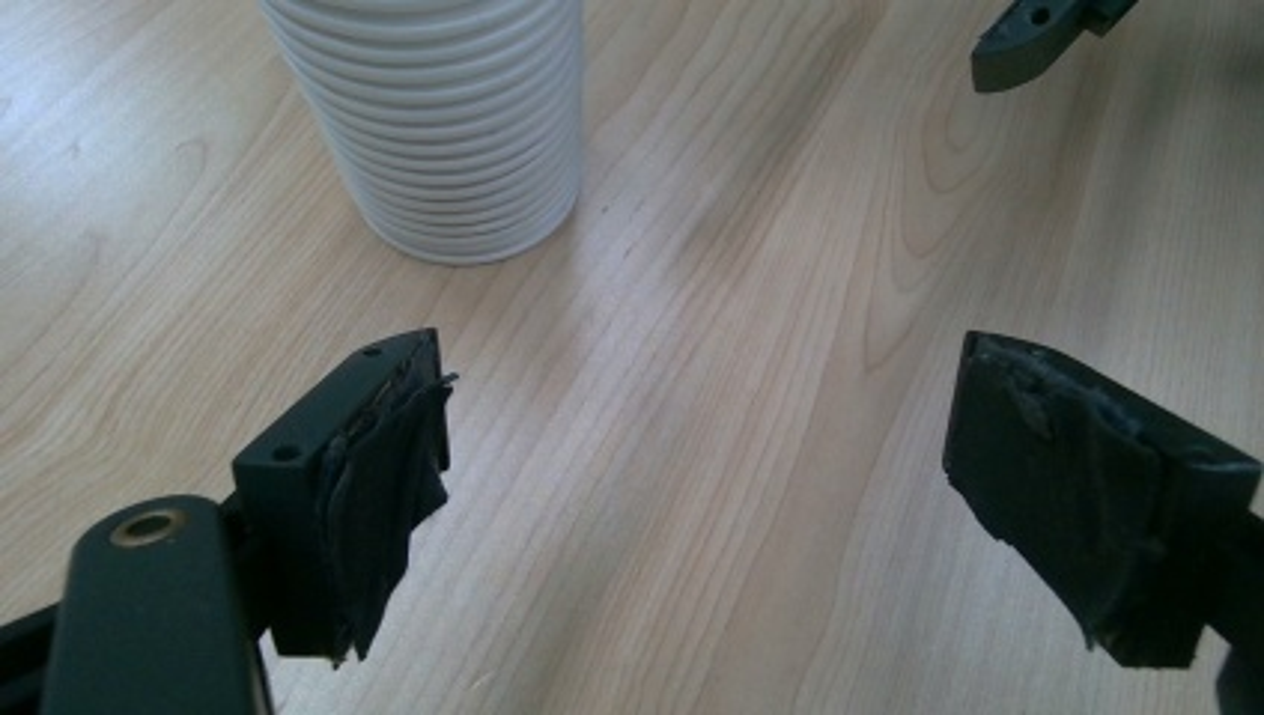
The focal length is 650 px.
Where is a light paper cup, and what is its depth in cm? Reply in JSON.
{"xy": [439, 81], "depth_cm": 13.5}
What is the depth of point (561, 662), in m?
0.153
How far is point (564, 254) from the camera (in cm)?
19.9
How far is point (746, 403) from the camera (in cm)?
18.3
